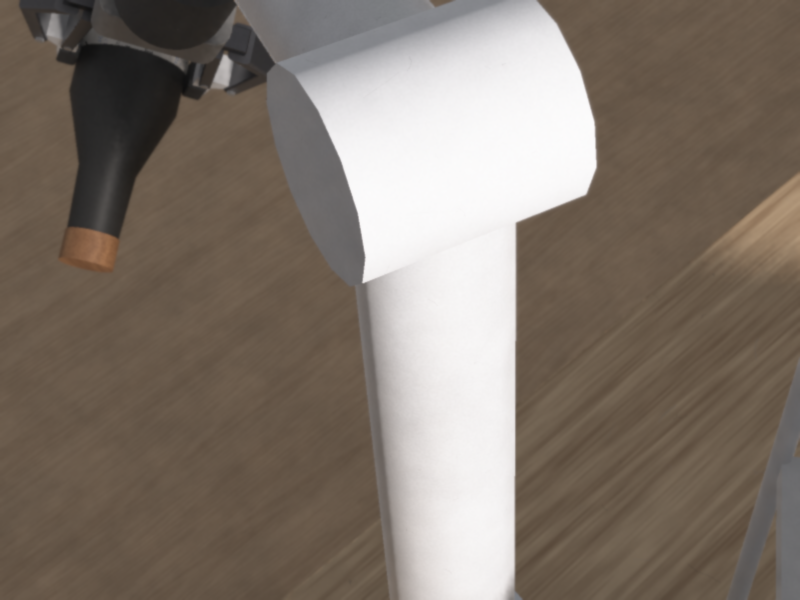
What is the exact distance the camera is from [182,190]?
6.427ft

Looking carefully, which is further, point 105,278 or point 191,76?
point 105,278

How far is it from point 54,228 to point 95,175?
3.756 ft

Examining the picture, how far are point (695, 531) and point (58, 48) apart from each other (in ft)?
1.40

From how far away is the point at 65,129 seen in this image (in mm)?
2035

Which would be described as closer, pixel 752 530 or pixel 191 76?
pixel 752 530

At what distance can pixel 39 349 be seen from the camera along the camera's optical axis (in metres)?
1.80

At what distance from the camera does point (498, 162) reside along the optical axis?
1.313ft

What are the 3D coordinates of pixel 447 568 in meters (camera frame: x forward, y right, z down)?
(0.545, 0.017, 0.097)

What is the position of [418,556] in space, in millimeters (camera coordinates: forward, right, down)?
(544, 7, 92)

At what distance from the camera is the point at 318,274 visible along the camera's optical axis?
1864 mm

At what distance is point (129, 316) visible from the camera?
1.83 meters

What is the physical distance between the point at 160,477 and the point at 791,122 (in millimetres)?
958

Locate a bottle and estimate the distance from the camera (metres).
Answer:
(114, 139), 0.810 metres

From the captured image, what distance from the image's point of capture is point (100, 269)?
2.700 ft

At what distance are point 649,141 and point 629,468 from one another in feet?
3.99

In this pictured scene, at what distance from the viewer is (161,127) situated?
2.710 ft

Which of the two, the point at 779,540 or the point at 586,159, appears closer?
the point at 586,159
